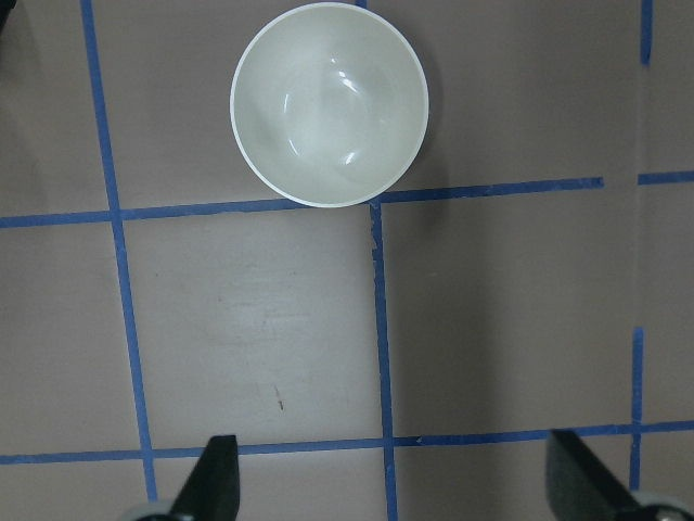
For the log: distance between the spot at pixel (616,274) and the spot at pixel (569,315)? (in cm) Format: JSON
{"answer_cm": 5.6}
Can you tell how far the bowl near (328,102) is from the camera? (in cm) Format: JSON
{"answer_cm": 44.5}
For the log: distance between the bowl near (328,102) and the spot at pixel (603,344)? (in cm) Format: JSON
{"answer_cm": 34.0}
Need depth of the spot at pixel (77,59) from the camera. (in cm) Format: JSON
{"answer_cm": 44.7}
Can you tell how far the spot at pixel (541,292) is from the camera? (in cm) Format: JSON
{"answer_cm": 46.8}
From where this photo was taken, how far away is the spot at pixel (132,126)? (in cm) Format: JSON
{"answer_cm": 45.5}
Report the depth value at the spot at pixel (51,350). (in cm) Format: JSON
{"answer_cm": 48.9}
